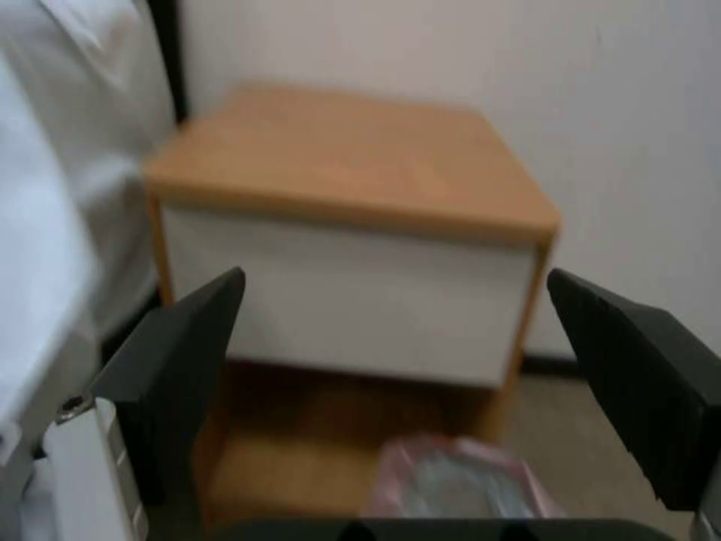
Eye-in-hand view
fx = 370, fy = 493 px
[request] Which of the bag at pixel (451, 480) and the table at pixel (352, 157) is at the front, depth-wise? Answer in a sentence.
[reply] That would be the bag.
[request] Tell me how far into the scene point (452, 133) sits, measured from the camera. Tell me briefly.
[reply] 47.7 centimeters from the camera.
[request] Is distance camera to point (246, 482) smaller than 30 centimeters?
[reply] no
[request] Point (594, 261): more than 40 centimeters from the lens or not?
[reply] yes
[request] Range to point (168, 115)? Tell me briefly.
[reply] Maybe 53.8 centimeters.
[request] what is distance of point (182, 65) to the camera
Tell me briefly.
[reply] Roughly 61.0 centimeters from the viewpoint.
